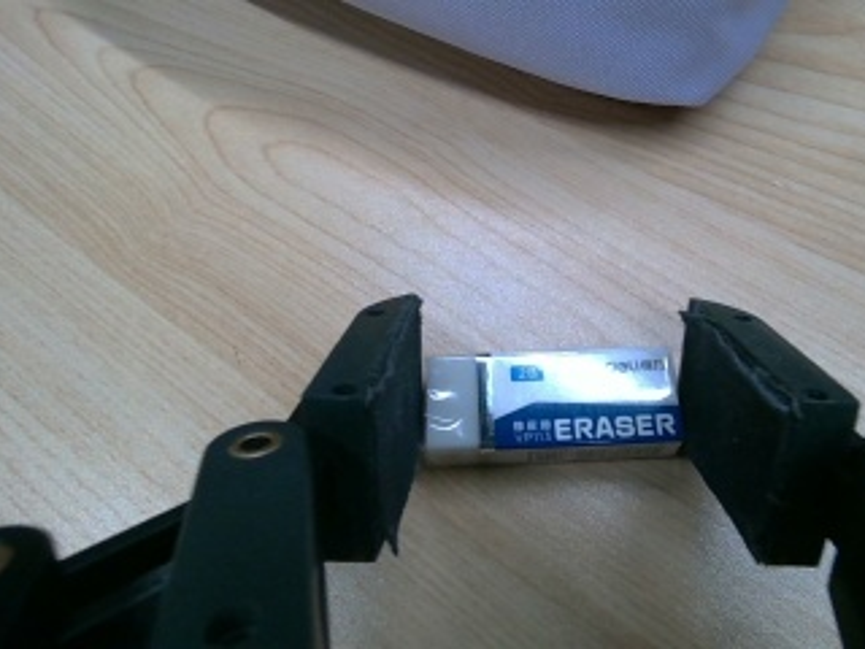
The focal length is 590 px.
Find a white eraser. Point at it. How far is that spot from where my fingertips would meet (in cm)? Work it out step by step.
Where the fingertips would meet: at (551, 358), depth ≈ 11.2 cm
White eraser: at (552, 406), depth ≈ 8.9 cm
Ahead = object depth - fingertip depth = 8.9 - 11.2 = -2.3 cm
Right of the fingertips ≈ -0.2 cm
Down from the fingertips ≈ 0.6 cm
Straight-line distance = sqrt(ahead^2 + right^2 + down^2) = sqrt((-2.3)^2 + (-0.2)^2 + 0.6^2) = 2.4 cm
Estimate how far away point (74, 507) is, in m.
0.103
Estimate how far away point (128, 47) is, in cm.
16.3
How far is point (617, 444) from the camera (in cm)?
9.0
